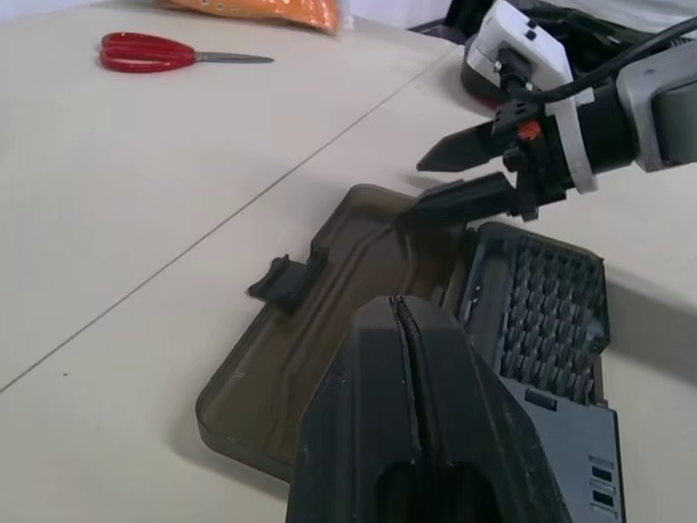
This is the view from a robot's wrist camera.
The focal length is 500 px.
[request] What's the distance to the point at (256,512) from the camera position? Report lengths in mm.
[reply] 175 millimeters
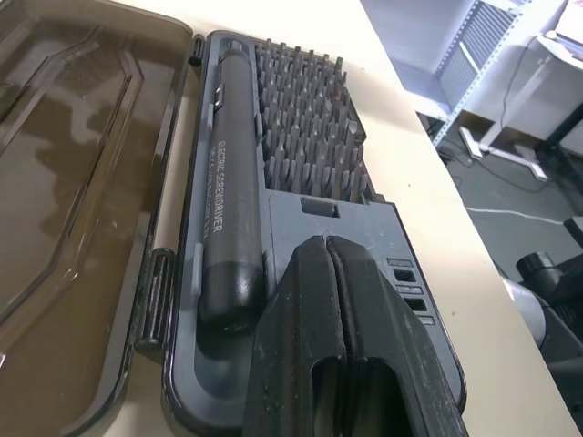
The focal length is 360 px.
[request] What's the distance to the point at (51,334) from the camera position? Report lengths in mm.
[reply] 88 millimeters
